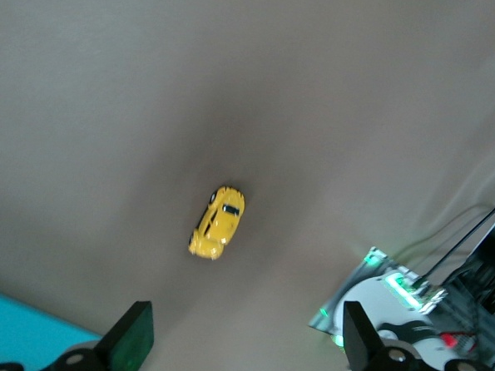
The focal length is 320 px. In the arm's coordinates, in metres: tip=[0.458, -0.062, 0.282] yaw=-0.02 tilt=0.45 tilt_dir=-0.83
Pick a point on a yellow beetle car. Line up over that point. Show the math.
Yellow beetle car: at (213, 233)
Where the gripper would land: (188, 150)
Gap right in the picture ≈ 0.017 m
Gap up in the picture ≈ -0.106 m
Picture right, in the arm's axes = (cos(yaw), sin(yaw)) = (cos(-0.02), sin(-0.02)) = (1.000, -0.020)
Picture up, in the arm's axes = (-sin(yaw), cos(yaw)) = (0.020, 1.000)
Move = gap right × picture right + gap up × picture up = 0.017 × (1.000, -0.020) + (-0.106) × (0.020, 1.000) = (0.015, -0.106) m
Goal = tip + move = (0.458, -0.062) + (0.015, -0.106) = (0.473, -0.168) m
Distance to move = √(0.015² + (-0.106)²) = 0.107 m
Lined up to begin with (within 0.02 m)? 0.107 ≥ 0.02, so no
